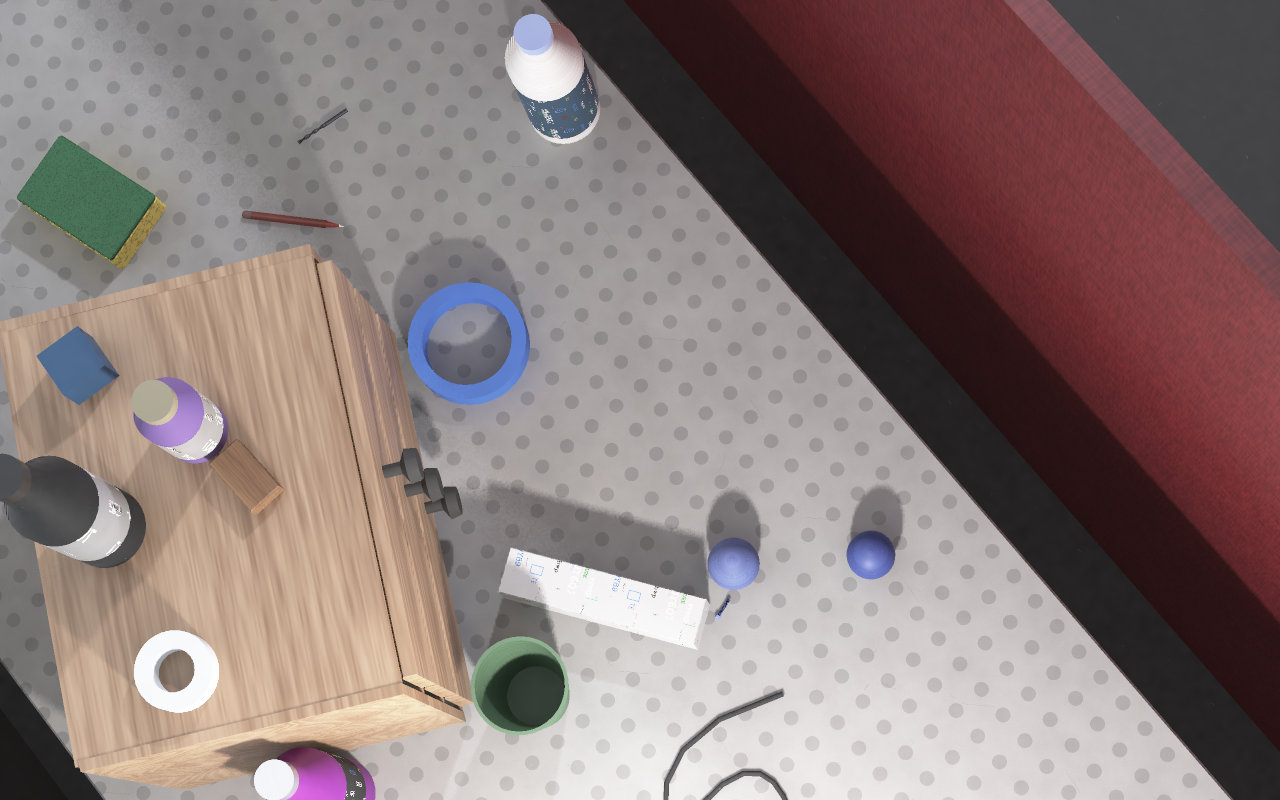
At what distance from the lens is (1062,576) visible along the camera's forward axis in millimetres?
2737

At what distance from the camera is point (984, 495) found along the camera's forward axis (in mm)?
2761

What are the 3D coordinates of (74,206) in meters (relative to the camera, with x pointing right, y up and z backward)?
(-0.484, 0.166, -2.227)

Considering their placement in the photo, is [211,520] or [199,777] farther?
[199,777]

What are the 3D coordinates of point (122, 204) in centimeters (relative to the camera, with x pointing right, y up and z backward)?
(-44.2, 16.7, -222.3)

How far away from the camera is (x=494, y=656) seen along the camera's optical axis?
2.072 metres

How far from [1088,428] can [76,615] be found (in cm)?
93.3

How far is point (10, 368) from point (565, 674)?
487 millimetres

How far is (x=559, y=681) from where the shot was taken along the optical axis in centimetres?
214.2

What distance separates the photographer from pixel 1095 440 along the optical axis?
235.4 cm

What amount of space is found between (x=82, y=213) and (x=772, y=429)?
61.8 cm

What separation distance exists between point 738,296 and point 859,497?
0.654ft

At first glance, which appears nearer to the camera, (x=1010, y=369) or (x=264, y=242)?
(x=264, y=242)

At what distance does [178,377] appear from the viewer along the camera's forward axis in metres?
1.942

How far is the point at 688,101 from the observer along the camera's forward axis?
2878 millimetres

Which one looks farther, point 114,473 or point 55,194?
point 55,194

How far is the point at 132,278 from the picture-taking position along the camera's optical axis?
2251 millimetres

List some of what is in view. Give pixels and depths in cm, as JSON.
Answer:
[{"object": "bottle", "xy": [179, 419], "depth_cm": 183.5}]
